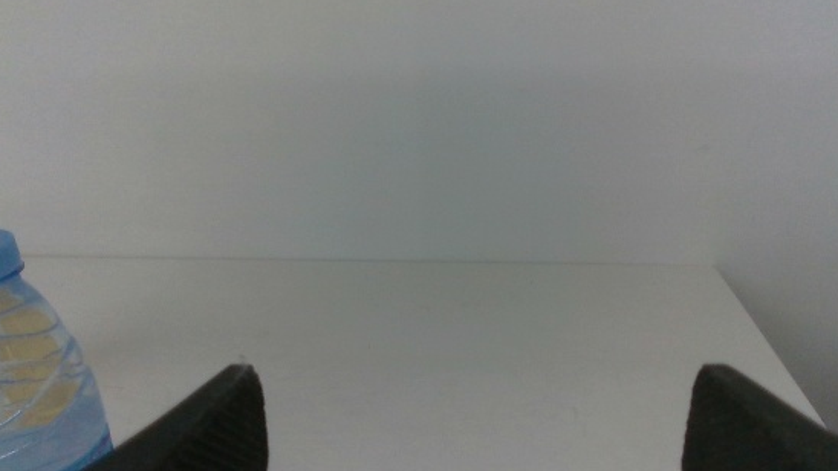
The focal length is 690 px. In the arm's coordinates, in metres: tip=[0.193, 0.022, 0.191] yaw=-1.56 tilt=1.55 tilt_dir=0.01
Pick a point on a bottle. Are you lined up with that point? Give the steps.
Bottle: at (31, 436)
Going straight down, the gripper lands: below the picture
Error right in the picture ~ -0.168 m
Error up in the picture ~ 0.129 m
Picture right, in the arm's axes = (cos(yaw), sin(yaw)) = (cos(-1.56), sin(-1.56)) = (0.011, -1.000)
Picture up, in the arm's axes = (-sin(yaw), cos(yaw)) = (1.000, 0.011)
Move = error right * picture right + error up * picture up = -0.168 * (0.011, -1.000) + 0.129 * (1.000, 0.011) = (0.127, 0.169) m
Goal = tip + move = (0.193, 0.022) + (0.127, 0.169) = (0.320, 0.191) m
Distance to move = sqrt(0.127**2 + 0.169**2) = 0.211 m
Lined up (within 0.02 m)? 0.211 >= 0.02, so no
